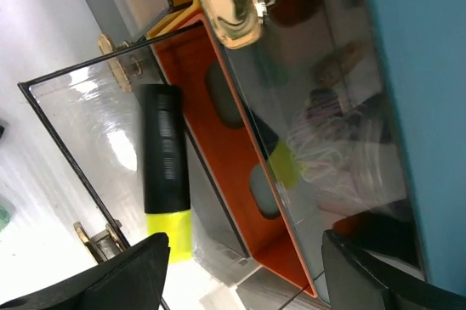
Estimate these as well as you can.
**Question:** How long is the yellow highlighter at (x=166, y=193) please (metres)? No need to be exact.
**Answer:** 0.10 m

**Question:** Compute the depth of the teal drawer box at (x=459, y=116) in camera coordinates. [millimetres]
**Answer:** 111 mm

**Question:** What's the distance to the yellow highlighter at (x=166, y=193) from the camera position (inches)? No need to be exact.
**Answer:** 8 in

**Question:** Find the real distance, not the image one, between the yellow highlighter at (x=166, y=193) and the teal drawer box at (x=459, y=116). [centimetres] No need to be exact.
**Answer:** 15 cm

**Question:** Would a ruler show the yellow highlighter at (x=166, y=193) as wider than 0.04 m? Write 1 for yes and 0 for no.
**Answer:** 0

